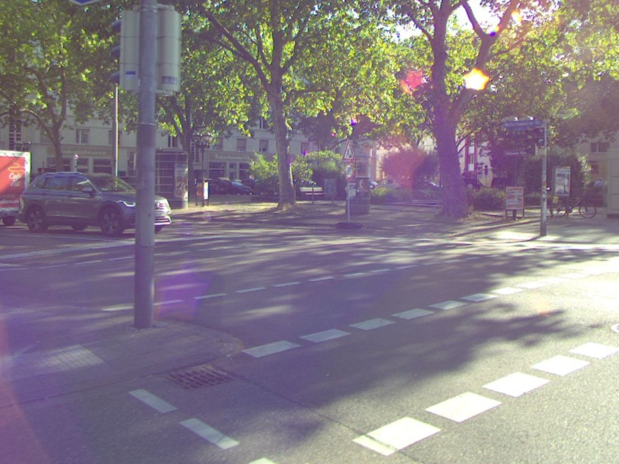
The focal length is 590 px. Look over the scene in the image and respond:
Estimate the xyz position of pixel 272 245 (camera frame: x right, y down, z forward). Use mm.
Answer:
(-822, 284, 12811)

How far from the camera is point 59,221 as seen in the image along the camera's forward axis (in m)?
15.5

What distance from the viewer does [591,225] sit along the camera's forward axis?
65.3ft

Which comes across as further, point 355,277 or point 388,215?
point 388,215

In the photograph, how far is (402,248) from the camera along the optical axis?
12.6 m

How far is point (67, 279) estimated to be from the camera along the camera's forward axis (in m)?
8.61

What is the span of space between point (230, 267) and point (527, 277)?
456 cm

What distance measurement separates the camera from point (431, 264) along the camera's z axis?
34.2 feet

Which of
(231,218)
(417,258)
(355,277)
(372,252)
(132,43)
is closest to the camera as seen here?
(132,43)

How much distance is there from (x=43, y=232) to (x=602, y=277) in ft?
43.0

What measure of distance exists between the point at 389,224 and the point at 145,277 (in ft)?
39.5

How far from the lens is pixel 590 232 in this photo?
59.7 feet

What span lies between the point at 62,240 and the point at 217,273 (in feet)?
19.8

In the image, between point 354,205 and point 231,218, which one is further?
point 354,205

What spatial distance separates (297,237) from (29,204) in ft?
25.2

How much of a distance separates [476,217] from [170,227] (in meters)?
11.7

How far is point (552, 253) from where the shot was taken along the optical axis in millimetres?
12379

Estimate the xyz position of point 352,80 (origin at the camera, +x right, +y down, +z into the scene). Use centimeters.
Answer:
(217, -741, 2991)

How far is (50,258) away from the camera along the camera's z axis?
428 inches

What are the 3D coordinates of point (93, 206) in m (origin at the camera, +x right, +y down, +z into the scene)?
(-5.58, -0.61, 14.77)

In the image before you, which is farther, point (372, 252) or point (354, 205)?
point (354, 205)

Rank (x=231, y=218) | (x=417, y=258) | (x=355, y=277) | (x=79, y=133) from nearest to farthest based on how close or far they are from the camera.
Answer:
1. (x=355, y=277)
2. (x=417, y=258)
3. (x=231, y=218)
4. (x=79, y=133)

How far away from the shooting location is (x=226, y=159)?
246ft
